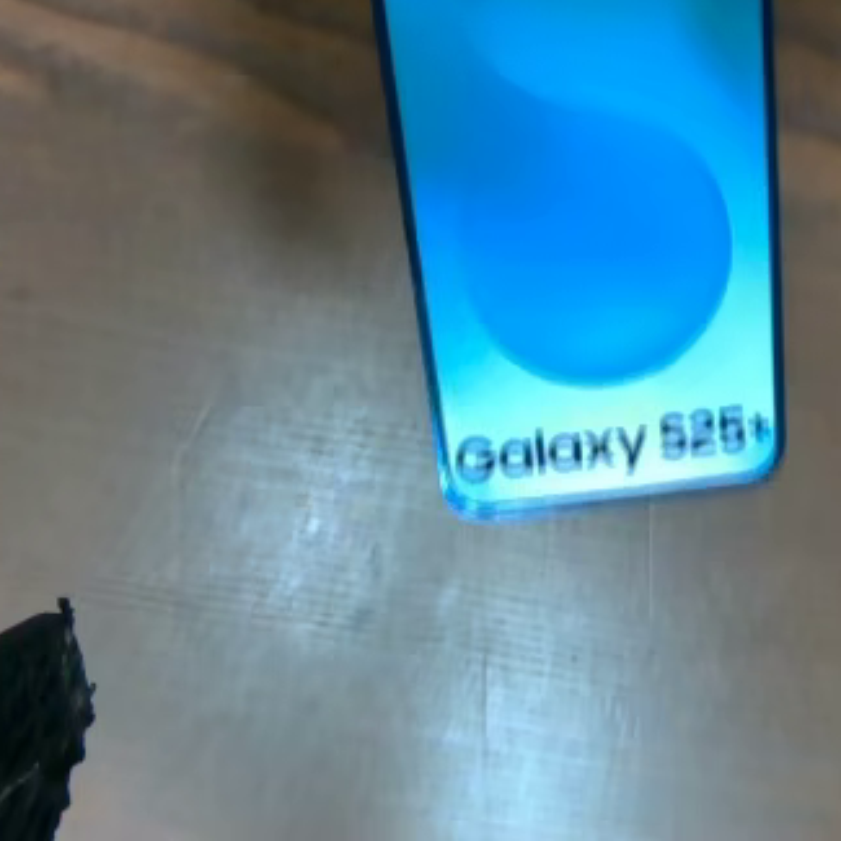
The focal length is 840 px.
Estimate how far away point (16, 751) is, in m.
0.083
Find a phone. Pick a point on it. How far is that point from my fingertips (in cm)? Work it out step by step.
Where the fingertips would meet: at (497, 674), depth ~ 9.5 cm
Phone: at (578, 21), depth ~ 15.7 cm
Forward = object depth - fingertip depth = 15.7 - 9.5 = 6.2 cm
Right of the fingertips ~ 1.5 cm
Down from the fingertips ~ -10.0 cm
Distance = sqrt(forward**2 + right**2 + down**2) = sqrt(6.2**2 + 1.5**2 + (-10.0)**2) = 11.9 cm
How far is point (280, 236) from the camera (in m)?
0.174
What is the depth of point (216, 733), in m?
0.204
